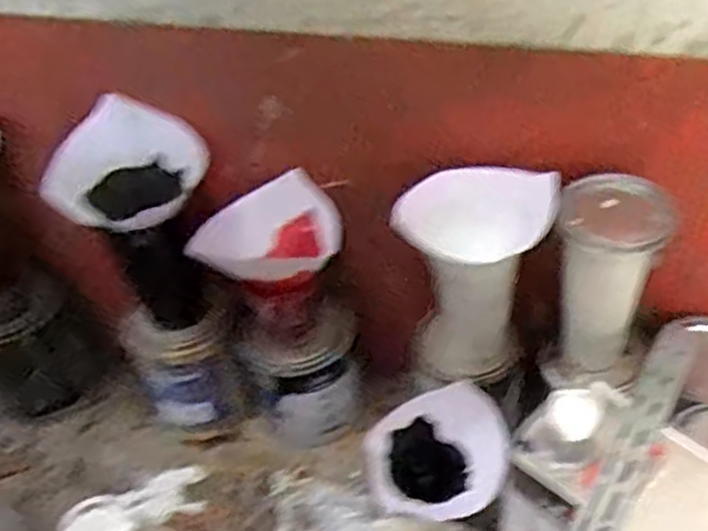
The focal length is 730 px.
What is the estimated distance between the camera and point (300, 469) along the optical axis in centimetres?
74.7

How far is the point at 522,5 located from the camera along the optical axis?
1.717ft

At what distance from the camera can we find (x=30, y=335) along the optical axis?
804 millimetres

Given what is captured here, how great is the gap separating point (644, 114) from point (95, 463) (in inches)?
24.49

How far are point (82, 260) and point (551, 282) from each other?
44.6 centimetres

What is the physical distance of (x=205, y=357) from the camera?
0.731 meters

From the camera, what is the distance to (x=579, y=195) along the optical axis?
22.10 inches

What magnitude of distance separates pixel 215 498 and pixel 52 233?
11.26 inches

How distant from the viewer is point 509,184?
0.615 metres

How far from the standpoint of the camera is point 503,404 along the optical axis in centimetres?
67.4

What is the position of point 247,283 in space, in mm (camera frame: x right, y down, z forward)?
(-80, 16, 624)

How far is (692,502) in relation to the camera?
1.540 ft

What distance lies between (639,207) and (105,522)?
0.442 meters

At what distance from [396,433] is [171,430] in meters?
0.256

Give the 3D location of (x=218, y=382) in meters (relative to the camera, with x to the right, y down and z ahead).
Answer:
(-0.125, 0.116, 0.749)

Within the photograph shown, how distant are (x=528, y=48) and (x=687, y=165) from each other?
0.171 m

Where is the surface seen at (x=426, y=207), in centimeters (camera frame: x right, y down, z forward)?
(5.9, -4.5, 57.7)

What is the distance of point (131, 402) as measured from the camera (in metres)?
0.791
